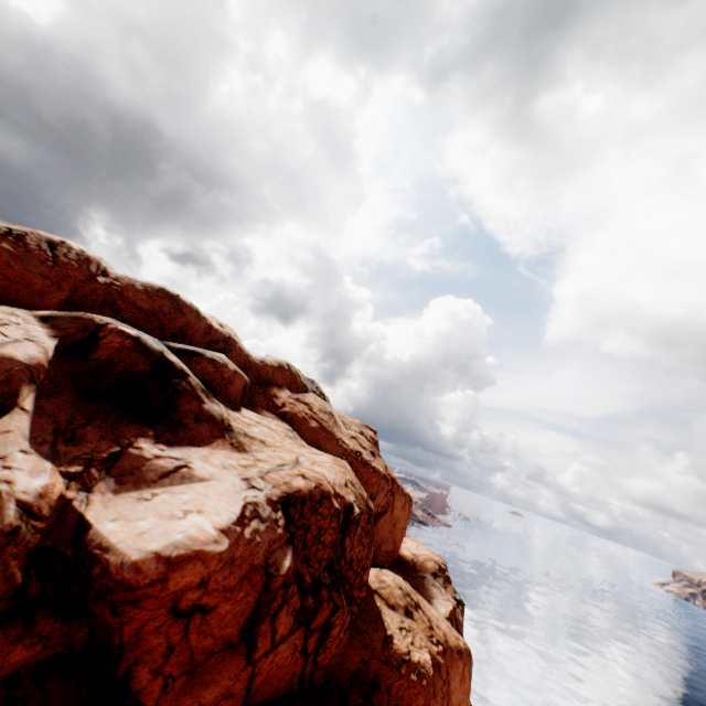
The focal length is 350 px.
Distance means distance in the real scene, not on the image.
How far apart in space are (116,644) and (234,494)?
5802 mm

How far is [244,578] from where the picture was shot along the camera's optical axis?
44.2 feet

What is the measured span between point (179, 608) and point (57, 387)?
11.0 m

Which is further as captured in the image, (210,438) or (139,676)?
(210,438)

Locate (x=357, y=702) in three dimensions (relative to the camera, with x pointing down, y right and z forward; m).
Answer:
(16.67, 0.24, 16.86)

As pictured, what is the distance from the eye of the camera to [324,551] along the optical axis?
656 inches

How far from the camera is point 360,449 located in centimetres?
3525

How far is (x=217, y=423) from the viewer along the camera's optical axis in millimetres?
20266

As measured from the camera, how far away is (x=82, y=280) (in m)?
22.5

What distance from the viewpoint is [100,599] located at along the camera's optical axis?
10.7m

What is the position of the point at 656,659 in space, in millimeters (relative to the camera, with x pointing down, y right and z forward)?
(68616, 68122, 79125)

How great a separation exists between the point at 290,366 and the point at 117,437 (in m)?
20.5

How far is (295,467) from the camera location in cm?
1975

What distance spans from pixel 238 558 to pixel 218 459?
6.00 meters

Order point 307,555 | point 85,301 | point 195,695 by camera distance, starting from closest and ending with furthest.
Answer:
point 195,695 → point 307,555 → point 85,301

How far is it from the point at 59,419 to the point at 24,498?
4381 mm

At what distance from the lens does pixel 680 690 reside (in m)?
66.9

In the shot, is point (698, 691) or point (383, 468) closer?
point (383, 468)

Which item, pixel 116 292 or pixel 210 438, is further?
pixel 116 292

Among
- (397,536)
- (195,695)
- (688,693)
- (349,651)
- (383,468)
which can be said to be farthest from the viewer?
(688,693)

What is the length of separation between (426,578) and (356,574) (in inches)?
912

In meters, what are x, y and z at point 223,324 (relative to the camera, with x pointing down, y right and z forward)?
(-3.19, -14.71, 40.06)

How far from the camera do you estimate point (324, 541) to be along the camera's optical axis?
16.9 m
